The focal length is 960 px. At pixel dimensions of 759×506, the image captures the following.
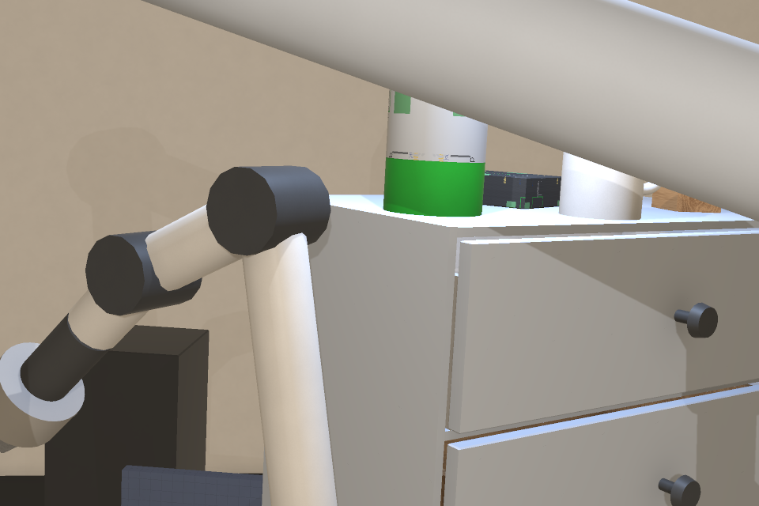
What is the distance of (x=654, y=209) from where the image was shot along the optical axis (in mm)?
878

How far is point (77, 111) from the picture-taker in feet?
11.314

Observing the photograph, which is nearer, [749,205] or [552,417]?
[749,205]

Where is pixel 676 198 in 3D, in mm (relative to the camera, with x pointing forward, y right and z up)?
(871, 270, 49)

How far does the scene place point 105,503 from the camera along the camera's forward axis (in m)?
2.868

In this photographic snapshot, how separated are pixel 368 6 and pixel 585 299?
395 millimetres

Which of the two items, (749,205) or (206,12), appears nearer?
(749,205)

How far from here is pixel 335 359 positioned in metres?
0.744

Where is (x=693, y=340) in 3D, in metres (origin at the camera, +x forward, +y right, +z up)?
(0.773, 0.253, -0.070)

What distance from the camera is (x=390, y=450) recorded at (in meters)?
0.688

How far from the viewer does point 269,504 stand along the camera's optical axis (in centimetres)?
84.1

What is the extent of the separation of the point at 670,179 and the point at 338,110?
3.297 meters

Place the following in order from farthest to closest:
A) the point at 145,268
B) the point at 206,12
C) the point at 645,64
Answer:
the point at 145,268, the point at 206,12, the point at 645,64

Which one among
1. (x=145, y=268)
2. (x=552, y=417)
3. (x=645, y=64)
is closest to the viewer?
(x=645, y=64)

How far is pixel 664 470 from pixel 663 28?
0.517 m

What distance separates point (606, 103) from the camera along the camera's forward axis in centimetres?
34.1

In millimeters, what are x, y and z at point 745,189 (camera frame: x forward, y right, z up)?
(344, 131, 23)

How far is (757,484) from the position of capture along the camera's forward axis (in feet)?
2.805

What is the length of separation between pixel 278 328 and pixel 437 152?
0.592 ft

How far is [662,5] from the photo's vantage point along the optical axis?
3.753 meters

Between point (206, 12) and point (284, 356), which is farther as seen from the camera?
point (284, 356)

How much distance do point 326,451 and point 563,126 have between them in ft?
1.128

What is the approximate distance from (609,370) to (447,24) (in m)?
0.435
